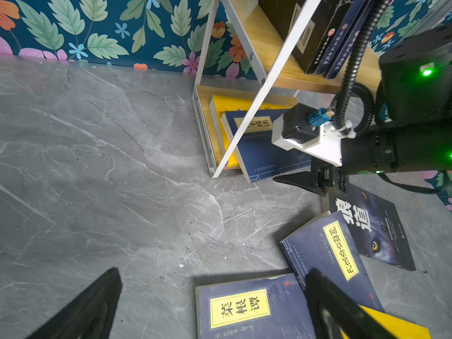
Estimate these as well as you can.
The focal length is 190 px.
From the wrist camera's view, on which side of the gripper, left or right, could another object sit while sharing the navy book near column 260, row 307's side?
right
If I draw an arrow from the gripper to the navy book, does it point right or left?
right
